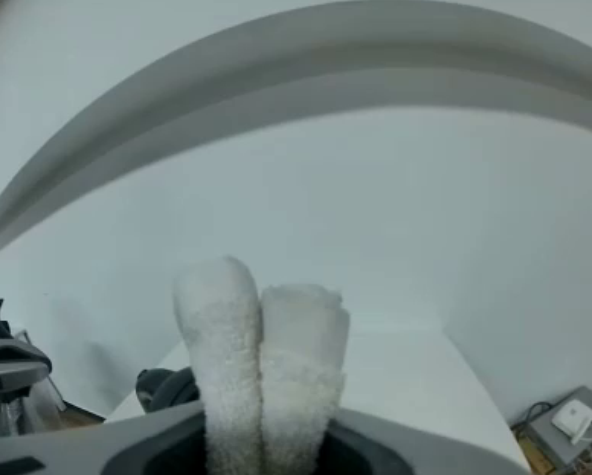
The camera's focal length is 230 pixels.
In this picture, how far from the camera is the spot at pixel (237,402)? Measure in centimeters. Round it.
6 centimeters
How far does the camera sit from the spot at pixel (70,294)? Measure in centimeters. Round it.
71 centimeters
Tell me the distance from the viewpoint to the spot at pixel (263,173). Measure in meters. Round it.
0.53 meters
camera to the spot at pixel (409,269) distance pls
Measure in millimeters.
525 millimeters
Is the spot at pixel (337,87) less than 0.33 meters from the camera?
No
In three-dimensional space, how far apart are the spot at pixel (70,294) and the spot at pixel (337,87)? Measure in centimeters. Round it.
122 centimeters
